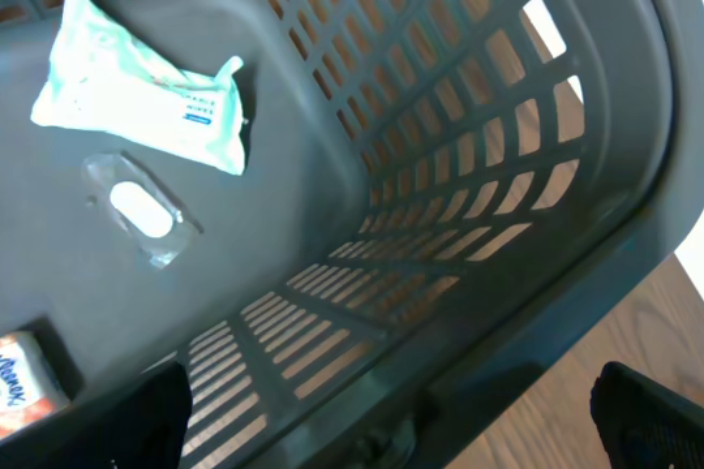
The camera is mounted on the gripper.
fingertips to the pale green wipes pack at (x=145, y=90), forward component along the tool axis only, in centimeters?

22.9cm.

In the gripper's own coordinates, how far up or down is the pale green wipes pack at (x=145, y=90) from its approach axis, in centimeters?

3.5cm up.

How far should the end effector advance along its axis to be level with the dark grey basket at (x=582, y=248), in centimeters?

3.2cm.

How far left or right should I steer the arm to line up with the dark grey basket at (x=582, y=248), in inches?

2.1in to the right.

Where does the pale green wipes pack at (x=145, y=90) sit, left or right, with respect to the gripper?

Left.

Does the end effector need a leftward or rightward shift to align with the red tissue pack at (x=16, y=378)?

Left.

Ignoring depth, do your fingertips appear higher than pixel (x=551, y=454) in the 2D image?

Yes.

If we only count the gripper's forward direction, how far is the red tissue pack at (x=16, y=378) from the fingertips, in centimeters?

12.0cm.

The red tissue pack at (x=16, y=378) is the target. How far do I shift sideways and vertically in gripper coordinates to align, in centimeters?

22.7cm to the left, 11.9cm down.

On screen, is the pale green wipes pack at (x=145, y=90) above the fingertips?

Yes.

